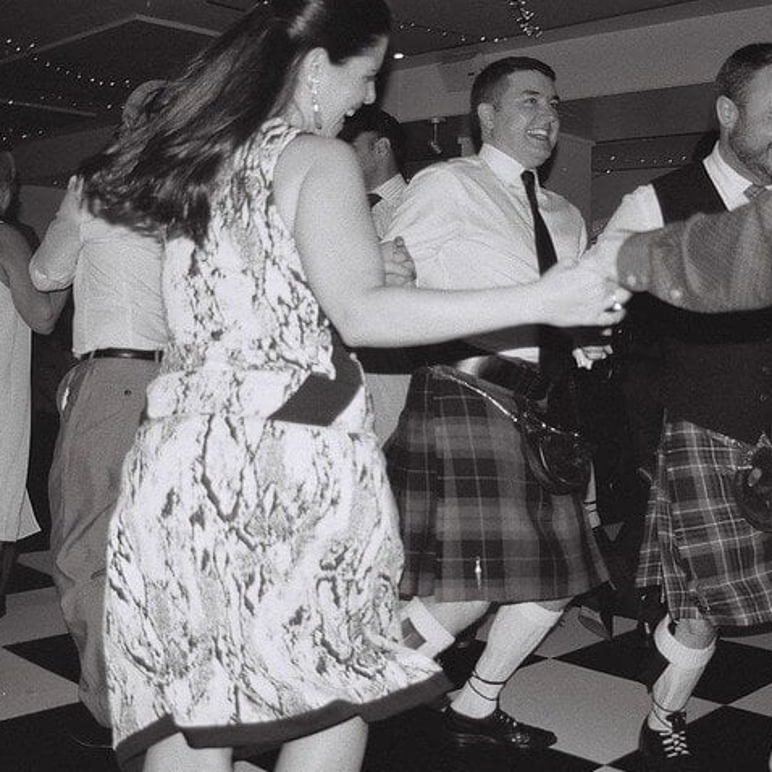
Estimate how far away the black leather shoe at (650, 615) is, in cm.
241.4
